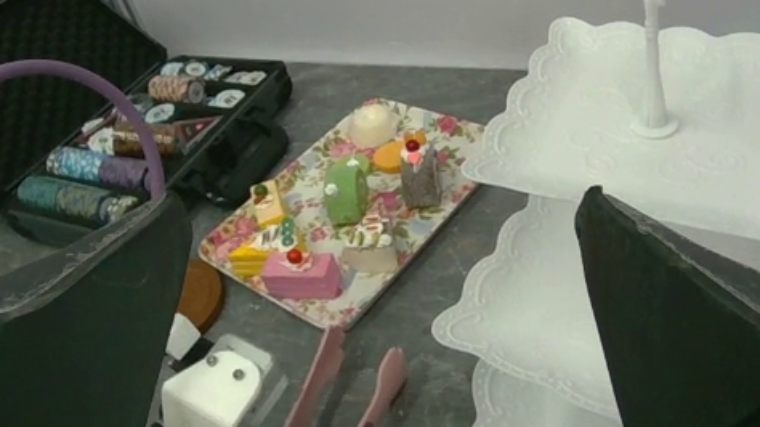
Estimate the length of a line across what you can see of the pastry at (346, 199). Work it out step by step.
True span ≈ 6.7 cm
Edges: (346, 158), (346, 223)
Apparent span = 223 - 158 = 65 px
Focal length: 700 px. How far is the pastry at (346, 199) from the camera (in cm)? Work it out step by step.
Distance from the camera = focal length · true span / apparent span = 700 · 6.7 / 65 = 72.2 cm
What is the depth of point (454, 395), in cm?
52.9
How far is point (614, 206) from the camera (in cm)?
13.5
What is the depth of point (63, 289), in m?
0.090
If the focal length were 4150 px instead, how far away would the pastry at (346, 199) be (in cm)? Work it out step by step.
Distance from the camera = focal length · true span / apparent span = 4150 · 6.7 / 65 = 427.8 cm
